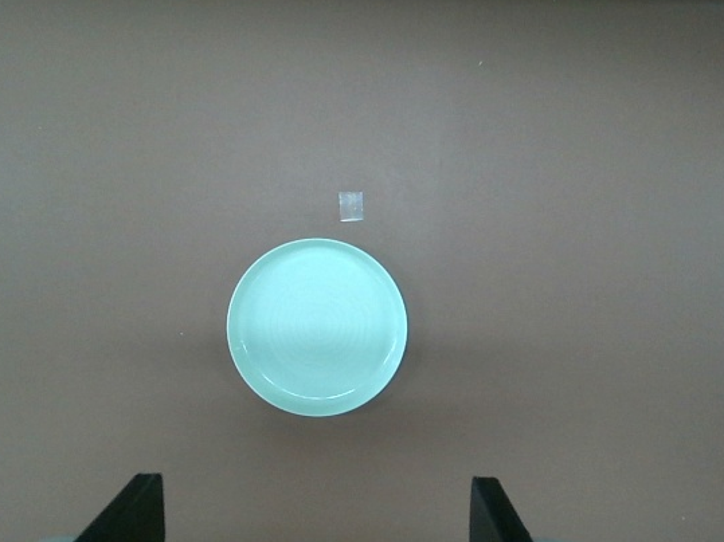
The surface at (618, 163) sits 54.7 cm from the camera.
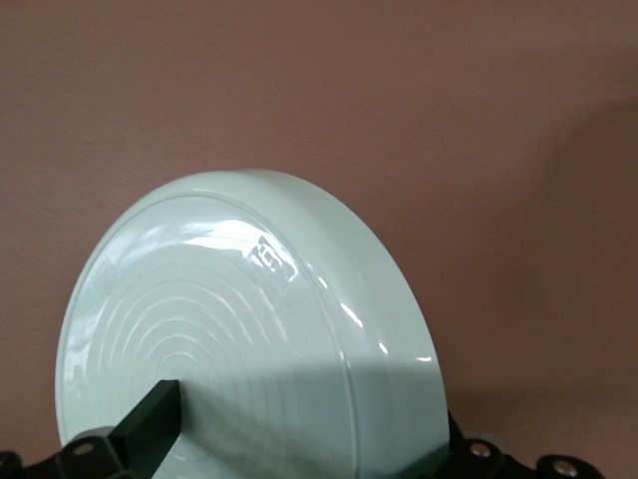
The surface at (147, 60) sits 23.2 cm from the camera.
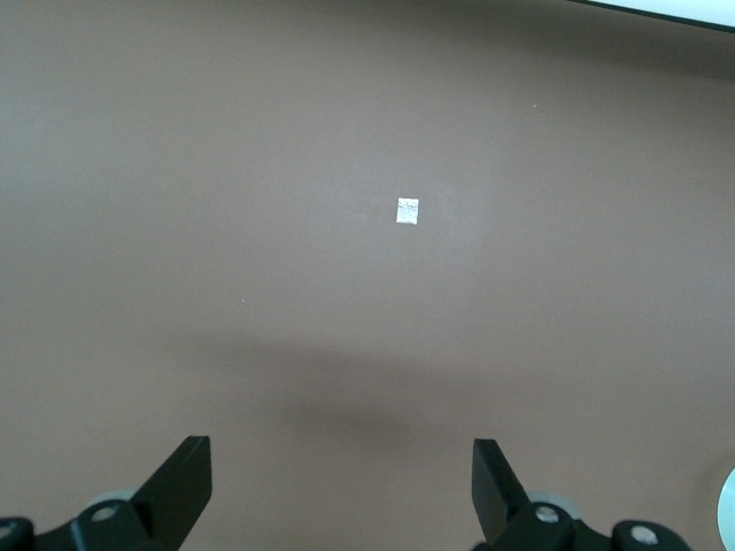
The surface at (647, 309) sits 52.9 cm from the camera.
